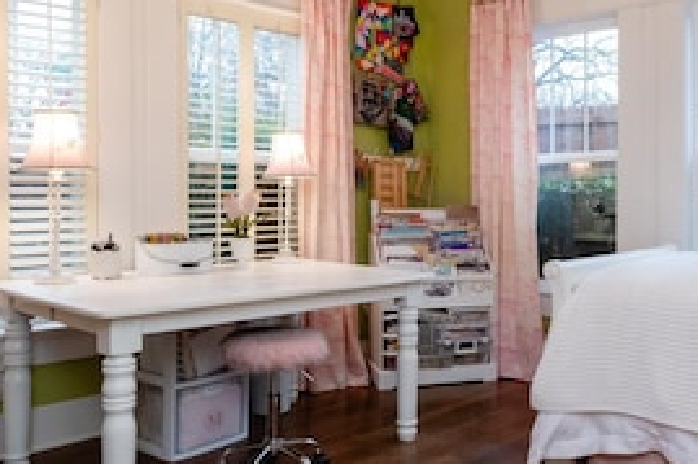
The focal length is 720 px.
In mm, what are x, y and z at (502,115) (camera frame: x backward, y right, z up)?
(-4044, 903, 680)

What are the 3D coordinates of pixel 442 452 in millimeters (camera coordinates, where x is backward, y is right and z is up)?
(-2961, 401, -899)

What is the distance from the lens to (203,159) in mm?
3656

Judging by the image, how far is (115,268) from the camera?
3.01 m

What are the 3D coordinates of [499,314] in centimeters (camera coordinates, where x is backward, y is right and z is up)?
(-412, 90, -48)

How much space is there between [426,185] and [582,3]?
150cm

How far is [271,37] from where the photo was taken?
12.8 ft

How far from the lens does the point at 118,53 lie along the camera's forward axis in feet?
10.9

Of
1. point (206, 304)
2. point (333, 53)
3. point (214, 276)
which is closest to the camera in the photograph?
point (206, 304)

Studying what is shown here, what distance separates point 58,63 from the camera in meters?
3.20

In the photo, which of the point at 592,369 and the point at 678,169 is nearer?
the point at 592,369

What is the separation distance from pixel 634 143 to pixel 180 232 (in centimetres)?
234

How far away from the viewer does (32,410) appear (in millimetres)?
3173

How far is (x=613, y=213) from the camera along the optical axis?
3858 millimetres

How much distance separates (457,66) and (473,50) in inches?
9.9

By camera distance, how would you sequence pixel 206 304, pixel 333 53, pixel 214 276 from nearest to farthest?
pixel 206 304
pixel 214 276
pixel 333 53

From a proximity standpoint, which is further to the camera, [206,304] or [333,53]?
[333,53]

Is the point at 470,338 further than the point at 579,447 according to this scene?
Yes

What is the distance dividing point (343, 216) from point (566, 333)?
174 cm

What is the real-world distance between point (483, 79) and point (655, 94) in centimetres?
101

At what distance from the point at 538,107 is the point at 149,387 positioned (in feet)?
8.49

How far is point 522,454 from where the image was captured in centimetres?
288

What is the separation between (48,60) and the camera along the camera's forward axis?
125 inches
